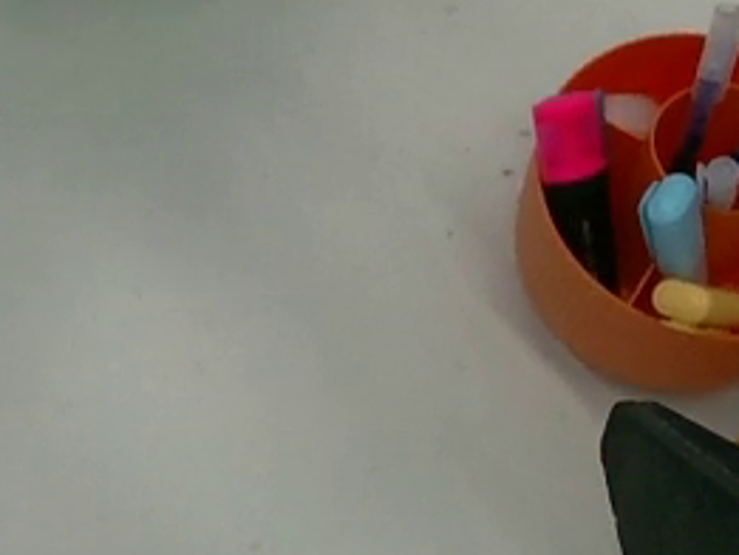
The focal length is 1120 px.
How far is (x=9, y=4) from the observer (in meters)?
0.621

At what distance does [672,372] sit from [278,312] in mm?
187

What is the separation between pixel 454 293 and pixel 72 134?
220 millimetres

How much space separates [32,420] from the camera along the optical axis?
0.522 m

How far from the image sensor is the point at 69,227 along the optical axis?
0.564 meters

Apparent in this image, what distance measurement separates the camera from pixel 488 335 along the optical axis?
551mm

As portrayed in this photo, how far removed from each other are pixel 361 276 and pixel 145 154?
5.24 inches

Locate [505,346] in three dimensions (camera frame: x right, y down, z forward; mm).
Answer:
(65, 34, 549)

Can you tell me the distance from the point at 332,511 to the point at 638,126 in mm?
220

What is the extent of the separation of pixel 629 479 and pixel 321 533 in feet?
1.247

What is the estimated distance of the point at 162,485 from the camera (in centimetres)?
51.3

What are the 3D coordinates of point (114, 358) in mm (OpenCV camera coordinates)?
(-125, 39, 537)

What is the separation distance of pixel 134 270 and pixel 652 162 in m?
0.256

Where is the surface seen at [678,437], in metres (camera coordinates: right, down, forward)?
(0.035, 0.018, 0.129)

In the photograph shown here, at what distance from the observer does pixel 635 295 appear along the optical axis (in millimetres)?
465

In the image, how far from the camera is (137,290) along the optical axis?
1.813ft

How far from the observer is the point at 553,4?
635mm

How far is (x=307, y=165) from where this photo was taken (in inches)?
23.06
